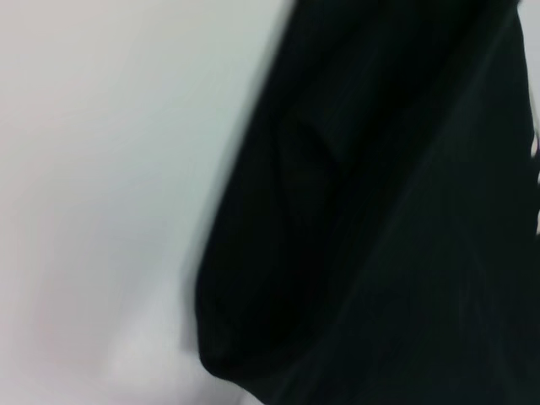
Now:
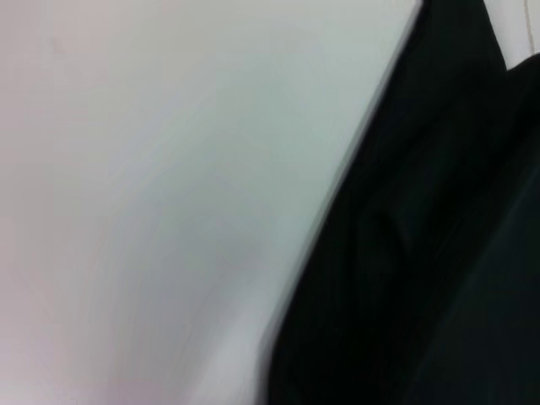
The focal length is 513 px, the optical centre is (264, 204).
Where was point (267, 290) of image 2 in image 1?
[183, 218]
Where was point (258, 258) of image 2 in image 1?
[168, 185]
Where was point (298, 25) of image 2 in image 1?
out of view
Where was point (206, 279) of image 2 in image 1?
[103, 210]
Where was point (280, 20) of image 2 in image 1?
out of view
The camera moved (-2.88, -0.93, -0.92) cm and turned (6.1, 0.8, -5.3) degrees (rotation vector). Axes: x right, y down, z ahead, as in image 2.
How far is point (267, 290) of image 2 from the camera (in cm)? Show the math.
Same point in image 1: (183, 218)
Lens distortion: small
Corrected for the turn = (183, 218) rotated by (-6.1, -0.8, 5.3) degrees = (171, 265)
Parallax in x = 171 - 267 = -96 px
Pixels from centre = 171 - 264 = -93 px
Depth = (focal length · move right - pixels from centre · move ahead) / parallax = (513 · (-2.88) - (-93) · (-0.92)) / (-96) = (-1477.44 - 85.56) / (-96) = -1563 / (-96) = 16.3 cm
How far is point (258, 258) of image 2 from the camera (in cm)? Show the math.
Same point in image 1: (168, 185)
Lens distortion: small
Corrected for the turn = (168, 185) rotated by (-6.1, -0.8, 5.3) degrees = (160, 230)
Parallax in x = 160 - 258 = -98 px
Pixels from centre = 160 - 264 = -104 px
Depth = (focal length · move right - pixels from centre · move ahead) / parallax = (513 · (-2.88) - (-104) · (-0.92)) / (-98) = (-1477.44 - 95.68) / (-98) = -1573.12 / (-98) = 16.1 cm
